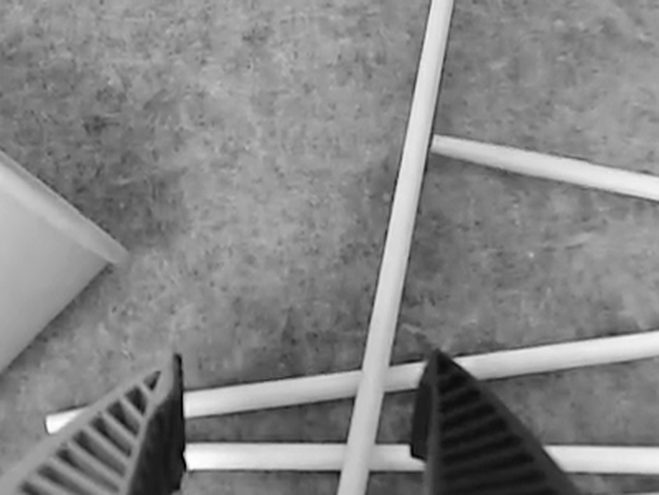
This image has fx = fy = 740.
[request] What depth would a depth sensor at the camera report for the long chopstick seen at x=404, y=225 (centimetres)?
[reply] 18.1
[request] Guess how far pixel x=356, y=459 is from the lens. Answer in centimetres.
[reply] 16.7
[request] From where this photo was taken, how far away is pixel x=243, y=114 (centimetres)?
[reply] 19.2
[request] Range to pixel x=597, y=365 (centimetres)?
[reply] 18.0
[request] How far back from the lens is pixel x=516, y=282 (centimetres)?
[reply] 18.4
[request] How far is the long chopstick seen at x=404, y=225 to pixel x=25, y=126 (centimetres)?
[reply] 10.0
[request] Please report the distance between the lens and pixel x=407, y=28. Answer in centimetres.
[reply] 20.1
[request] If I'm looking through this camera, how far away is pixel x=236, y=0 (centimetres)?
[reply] 20.1
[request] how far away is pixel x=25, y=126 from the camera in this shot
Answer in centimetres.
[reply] 18.8
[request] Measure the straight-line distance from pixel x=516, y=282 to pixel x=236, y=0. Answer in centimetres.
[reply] 10.4
